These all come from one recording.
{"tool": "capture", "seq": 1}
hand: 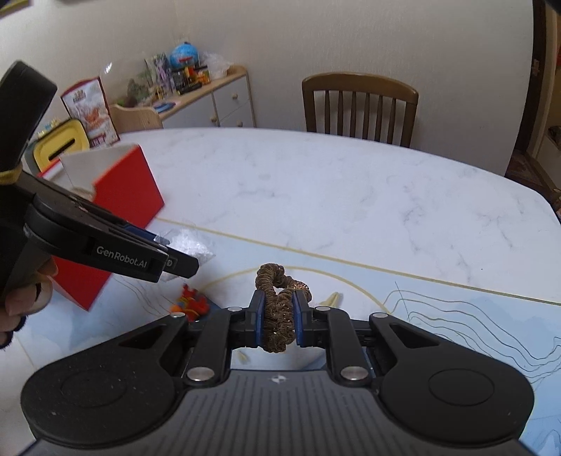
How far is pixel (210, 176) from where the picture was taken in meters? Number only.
0.427
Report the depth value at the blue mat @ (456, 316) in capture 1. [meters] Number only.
0.208
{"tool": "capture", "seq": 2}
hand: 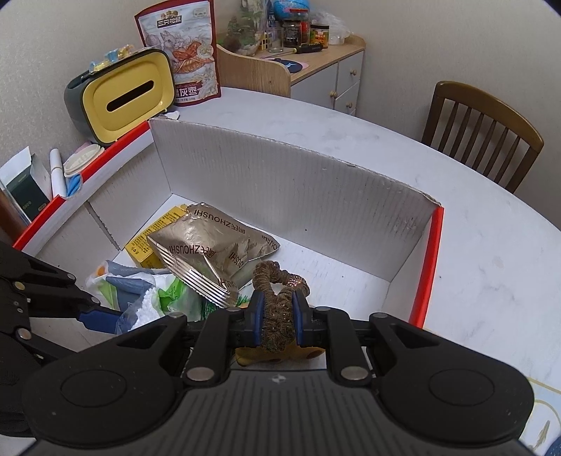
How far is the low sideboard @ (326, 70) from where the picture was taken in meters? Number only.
0.585
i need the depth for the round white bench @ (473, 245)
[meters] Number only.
0.257
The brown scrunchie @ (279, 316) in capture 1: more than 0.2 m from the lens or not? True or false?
false
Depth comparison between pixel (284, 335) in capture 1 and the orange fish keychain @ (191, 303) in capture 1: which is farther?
orange fish keychain @ (191, 303) in capture 1
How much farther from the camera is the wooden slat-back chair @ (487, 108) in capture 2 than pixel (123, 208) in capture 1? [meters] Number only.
0.289
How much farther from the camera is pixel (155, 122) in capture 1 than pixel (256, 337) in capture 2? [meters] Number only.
0.576
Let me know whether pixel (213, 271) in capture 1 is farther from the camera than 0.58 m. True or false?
false
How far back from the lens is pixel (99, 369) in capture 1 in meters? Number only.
0.048
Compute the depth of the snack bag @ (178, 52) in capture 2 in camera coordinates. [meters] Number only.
0.383
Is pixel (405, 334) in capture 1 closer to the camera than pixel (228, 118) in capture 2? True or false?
true
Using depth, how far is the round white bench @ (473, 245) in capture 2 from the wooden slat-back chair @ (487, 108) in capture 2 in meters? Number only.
0.722
